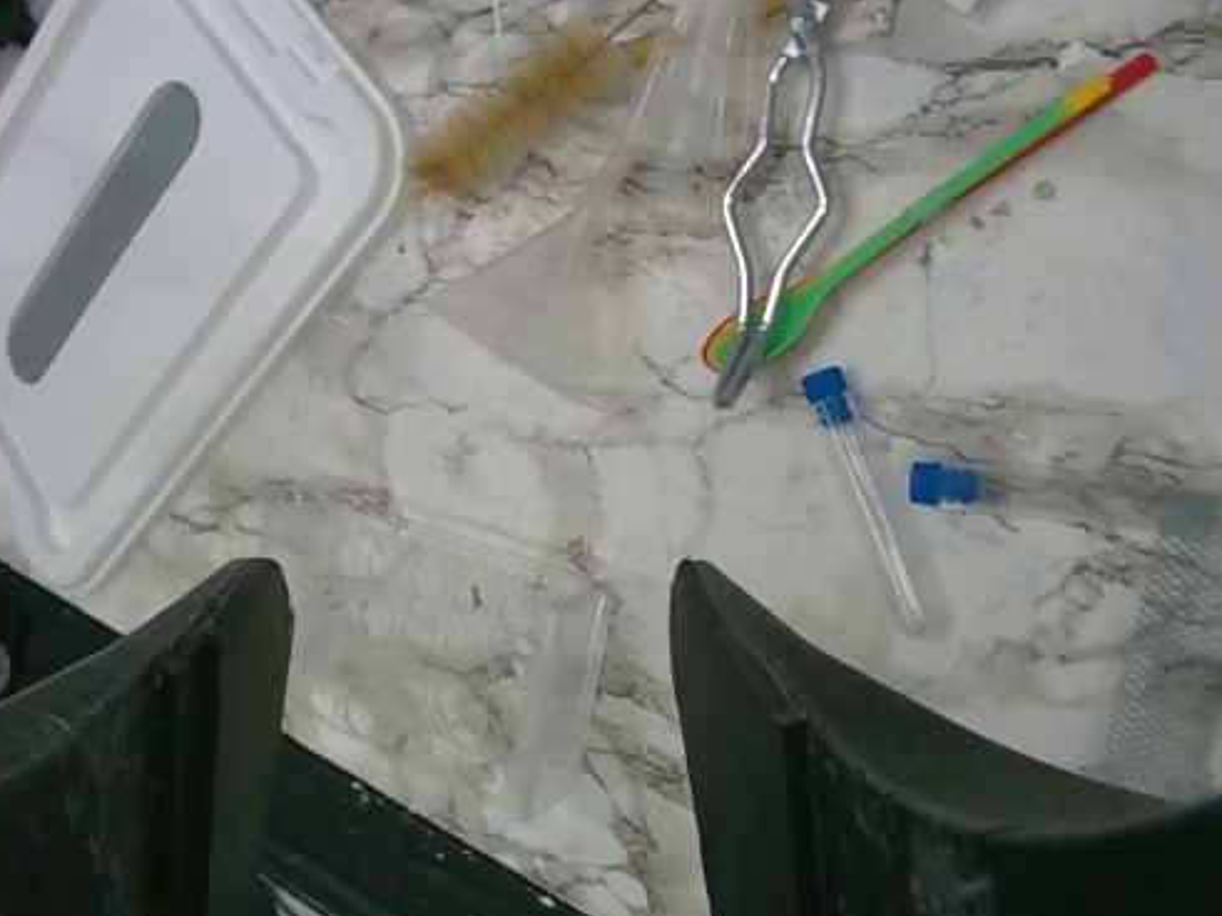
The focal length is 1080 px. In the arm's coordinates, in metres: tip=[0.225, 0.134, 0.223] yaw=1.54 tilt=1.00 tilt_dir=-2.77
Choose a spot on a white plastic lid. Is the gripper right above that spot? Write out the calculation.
White plastic lid: at (180, 175)
Spot straight below the gripper: (863, 505)
Gap right in the picture ≈ -0.275 m
Gap up in the picture ≈ 0.137 m
Picture right, in the arm's axes = (cos(yaw), sin(yaw)) = (cos(1.54), sin(1.54)) = (0.031, 1.000)
Picture up, in the arm's axes = (-sin(yaw), cos(yaw)) = (-1.000, 0.031)
Move = gap right * picture right + gap up * picture up = -0.275 * (0.031, 1.000) + 0.137 * (-1.000, 0.031) = (-0.146, -0.271) m
New position = tip + move = (0.225, 0.134) + (-0.146, -0.271) = (0.079, -0.137) m
Length of the move = sqrt((-0.146)^2 + (-0.271)^2) = 0.308 m
Lined up (within 0.02 m)? 0.308 >= 0.02, so no
